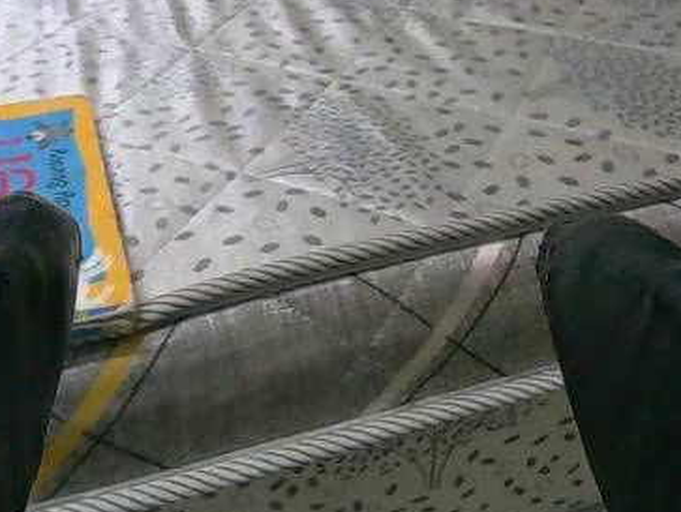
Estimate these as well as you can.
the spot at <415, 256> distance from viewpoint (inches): 12
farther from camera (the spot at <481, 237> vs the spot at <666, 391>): spot at <481, 237>
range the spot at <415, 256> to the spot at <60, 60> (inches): 10
